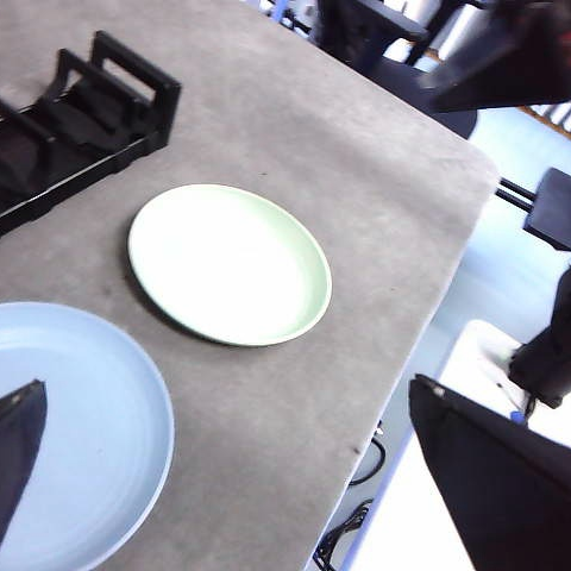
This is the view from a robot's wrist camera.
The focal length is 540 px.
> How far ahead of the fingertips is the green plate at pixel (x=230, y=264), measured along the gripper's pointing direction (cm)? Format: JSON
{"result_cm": 40.7}
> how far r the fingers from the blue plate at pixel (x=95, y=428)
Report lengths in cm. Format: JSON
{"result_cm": 29.7}
